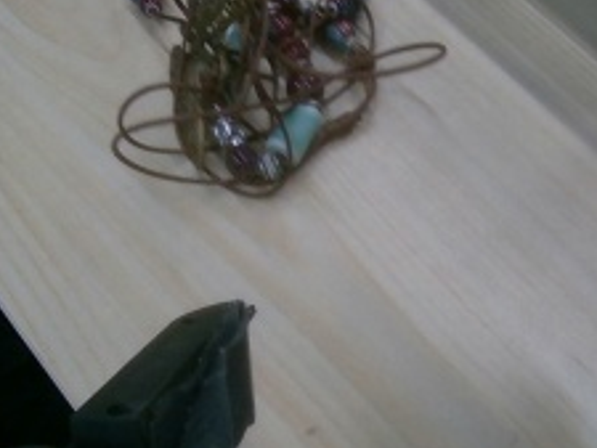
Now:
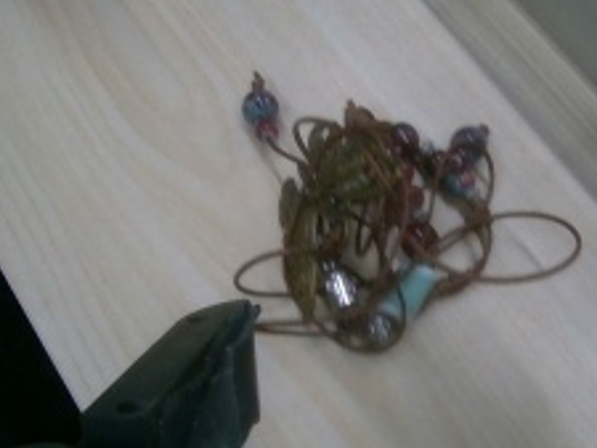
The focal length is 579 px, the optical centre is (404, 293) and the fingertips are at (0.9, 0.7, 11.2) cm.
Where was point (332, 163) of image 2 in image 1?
[205, 6]
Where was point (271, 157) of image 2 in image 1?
[157, 30]
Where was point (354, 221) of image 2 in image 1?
[234, 67]
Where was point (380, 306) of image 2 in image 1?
[267, 143]
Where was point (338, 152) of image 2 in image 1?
out of view
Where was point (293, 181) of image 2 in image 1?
[178, 46]
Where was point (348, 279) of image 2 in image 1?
[237, 126]
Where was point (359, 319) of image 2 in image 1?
[248, 160]
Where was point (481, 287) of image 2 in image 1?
[369, 128]
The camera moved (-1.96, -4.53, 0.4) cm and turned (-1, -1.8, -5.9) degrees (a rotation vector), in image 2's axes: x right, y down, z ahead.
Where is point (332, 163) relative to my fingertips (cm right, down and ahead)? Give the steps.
In image 1: (205, 6)
Lens distortion: small
Without the rotation = (205, 6) rotated by (1, 1.8, 5.9) degrees = (254, -22)
Disparity in y = -22 − 163 = -185 px
Pixels from centre = -22 − 293 = -315 px
Depth = (focal length × move down − pixels from centre × move ahead) / disparity = (579 × (-4.53) − (-315) × 0.4) / (-185) = (-2622.87 − (-126)) / (-185) = -2496.87 / (-185) = 13.5 cm
Right of the camera = (x − centre x) × depth / focal length = (332 − 404) × 13.5 / 579 = -1.7 cm
Down from the camera = (y − centre y) × depth / focal length = (163 − 293) × 13.5 / 579 = -3.0 cm
From the fingertips = (right, down, depth) − fingertips = (-1.7, -3.0, 13.5) − (0.9, 0.7, 11.2) = (-2.6, -3.7, 2.3) cm
Would closing now pinch that exact spot? no
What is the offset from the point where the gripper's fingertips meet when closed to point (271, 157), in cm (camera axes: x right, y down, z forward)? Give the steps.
In image 1: (157, 30)
Lens distortion: small
Without the rotation = (157, 30) rotated by (1, 1.8, 5.9) degrees = (205, -2)
Disparity in y = -2 − 157 = -159 px
Pixels from centre = -2 − 293 = -295 px
Depth = (focal length × move down − pixels from centre × move ahead) / disparity = (579 × (-4.53) − (-295) × 0.4) / (-159) = (-2622.87 − (-118)) / (-159) = -2504.87 / (-159) = 15.8 cm
Right of the camera = (x − centre x) × depth / focal length = (271 − 404) × 15.8 / 579 = -3.6 cm
Down from the camera = (y − centre y) × depth / focal length = (157 − 293) × 15.8 / 579 = -3.7 cm
From the fingertips = (right, down, depth) − fingertips = (-3.6, -3.7, 15.8) − (0.9, 0.7, 11.2) = (-4.5, -4.4, 4.6) cm
Would closing now pinch that exact spot? no
